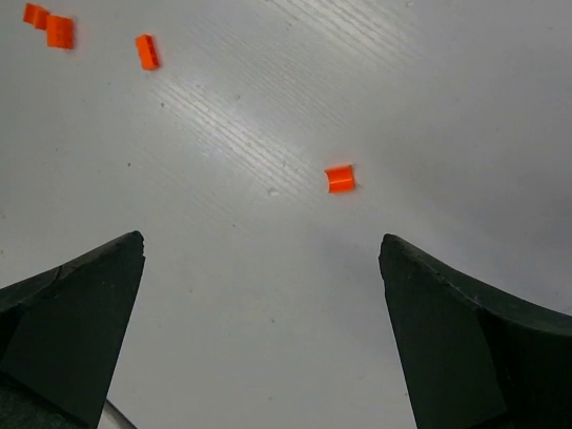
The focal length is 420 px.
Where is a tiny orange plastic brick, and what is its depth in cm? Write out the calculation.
Position in the image: (342, 176)
Opposite edges: (328, 182), (354, 176)
Size in pixels = √((354 - 328)² + (182 - 176)²) = 27 px
Actual size ≈ 1.7 cm
Distance = focal length × actual size / size in pixels = 420 × 1.7 / 27 = 26.4 cm
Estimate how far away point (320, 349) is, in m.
0.304
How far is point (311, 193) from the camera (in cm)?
28.4
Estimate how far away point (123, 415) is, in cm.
40.0
